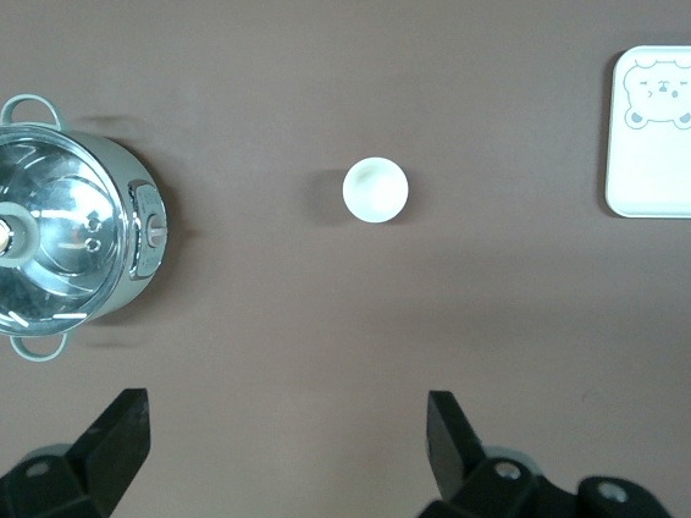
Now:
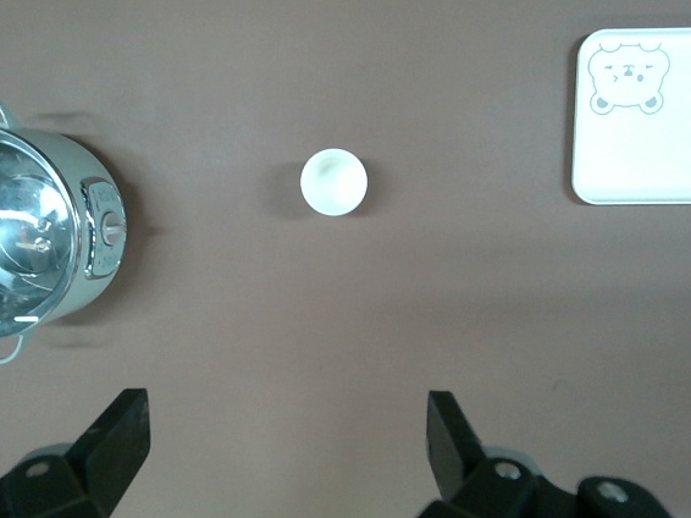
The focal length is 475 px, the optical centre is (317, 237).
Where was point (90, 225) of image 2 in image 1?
[137, 226]
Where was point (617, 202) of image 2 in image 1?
[649, 215]
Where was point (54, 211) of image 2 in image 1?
[94, 212]
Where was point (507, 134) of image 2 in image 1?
[542, 147]
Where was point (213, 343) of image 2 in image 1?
[246, 346]
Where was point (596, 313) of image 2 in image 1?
[626, 324]
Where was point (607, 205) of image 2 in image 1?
[639, 218]
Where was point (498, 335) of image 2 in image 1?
[529, 344]
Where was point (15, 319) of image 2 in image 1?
[61, 317]
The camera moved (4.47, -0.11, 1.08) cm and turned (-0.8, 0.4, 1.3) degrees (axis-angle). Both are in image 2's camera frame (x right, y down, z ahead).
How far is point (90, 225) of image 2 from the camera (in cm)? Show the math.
Same point in image 1: (137, 226)
Lens distortion: small
With the camera's turn undone = (137, 226) rotated by (0.8, -0.4, -1.3) degrees = (133, 223)
Parallax in x = 133 − 90 = 43 px
Pixels from centre = 133 − 317 = -184 px
Depth = (focal length × move right − pixels from centre × move ahead) ÷ parallax = (475 × 4.47 − (-184) × 1.08) ÷ 43 = (2123.25 − (-198.72)) ÷ 43 = 2321.97 ÷ 43 = 54.0 cm
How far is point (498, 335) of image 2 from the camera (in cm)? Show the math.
Same point in image 1: (529, 344)
Lens distortion: small
With the camera's turn undone = (529, 344) rotated by (0.8, -0.4, -1.3) degrees = (527, 332)
Parallax in x = 527 − 498 = 29 px
Pixels from centre = 527 − 317 = 210 px
Depth = (focal length × move right − pixels from centre × move ahead) ÷ parallax = (475 × 4.47 − 210 × 1.08) ÷ 29 = (2123.25 − 226.8) ÷ 29 = 1896.45 ÷ 29 = 65.4 cm
